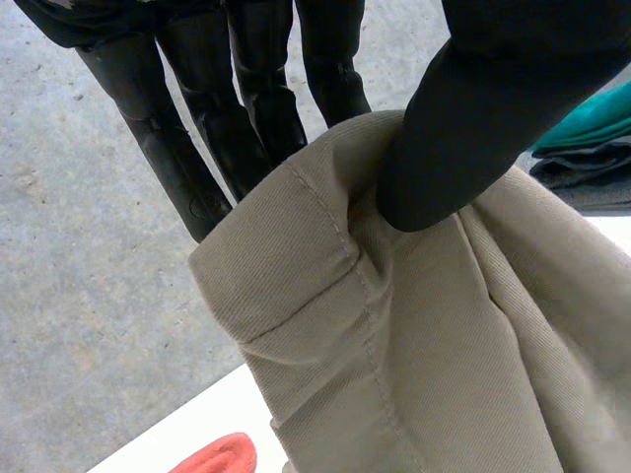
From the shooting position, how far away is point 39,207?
1.777ft

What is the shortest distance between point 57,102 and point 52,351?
0.36 metres

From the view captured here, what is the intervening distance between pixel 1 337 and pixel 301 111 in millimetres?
579

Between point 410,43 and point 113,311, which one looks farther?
point 410,43

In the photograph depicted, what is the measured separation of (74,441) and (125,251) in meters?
0.29

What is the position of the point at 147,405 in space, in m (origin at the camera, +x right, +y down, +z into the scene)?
(-0.267, 0.262, 0.606)

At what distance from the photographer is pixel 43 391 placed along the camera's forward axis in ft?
1.79

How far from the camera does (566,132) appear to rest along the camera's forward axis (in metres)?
0.57

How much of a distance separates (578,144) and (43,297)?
31.46 inches

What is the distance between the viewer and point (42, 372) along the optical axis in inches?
21.49

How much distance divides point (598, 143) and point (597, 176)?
0.162 feet

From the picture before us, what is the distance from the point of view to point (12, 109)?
1.731 ft

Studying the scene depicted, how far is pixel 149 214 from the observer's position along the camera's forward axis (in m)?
0.60

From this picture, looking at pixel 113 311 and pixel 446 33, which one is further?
pixel 446 33

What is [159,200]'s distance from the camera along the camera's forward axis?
0.61 m

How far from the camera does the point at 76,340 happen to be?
56.3 centimetres

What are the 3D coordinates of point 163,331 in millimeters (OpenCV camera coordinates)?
(-244, 146, 614)

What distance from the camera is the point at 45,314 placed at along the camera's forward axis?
0.55 metres

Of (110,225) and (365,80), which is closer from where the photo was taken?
(110,225)

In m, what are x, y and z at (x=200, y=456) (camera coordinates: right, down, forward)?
(-0.123, 0.230, 0.407)

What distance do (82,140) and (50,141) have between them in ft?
0.13
